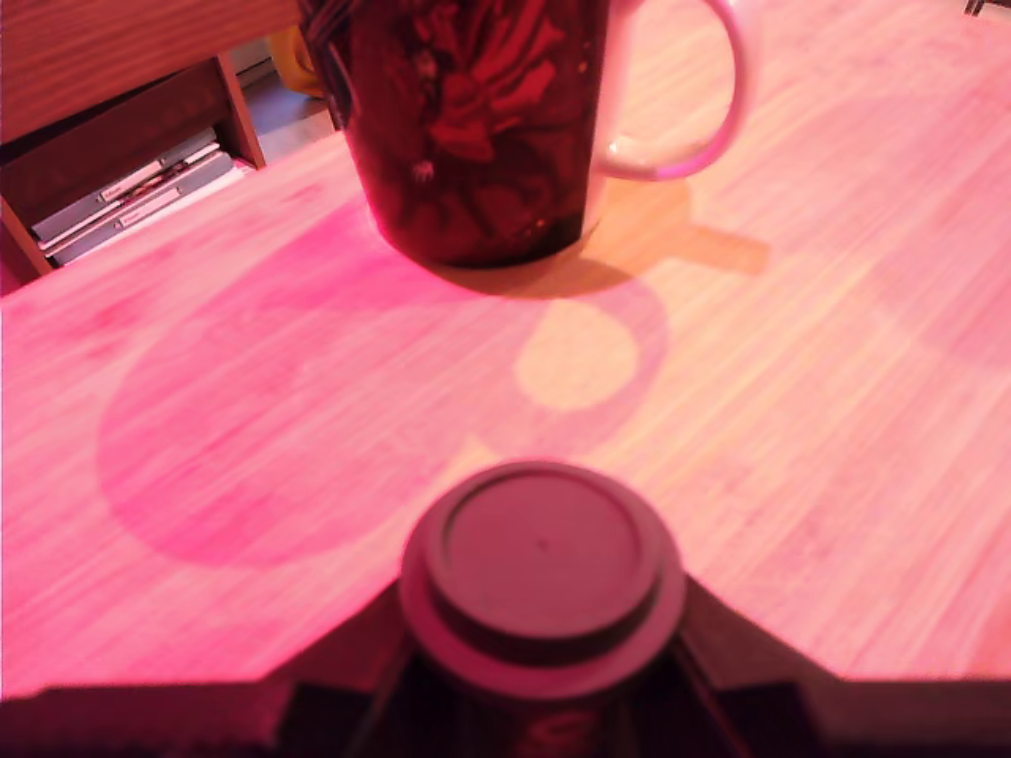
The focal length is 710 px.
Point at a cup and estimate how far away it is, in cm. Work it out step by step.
Pixel: (542, 575)
Endpoints: (403, 609), (681, 609)
Span in the image = 681 − 403 = 278 px
Actual span ≈ 3.2 cm
Distance = focal length × actual span ÷ span in the image = 710 × 3.2 ÷ 278 = 8.2 cm
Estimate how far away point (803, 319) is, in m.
0.171
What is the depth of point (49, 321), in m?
0.186
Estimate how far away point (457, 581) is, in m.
0.078
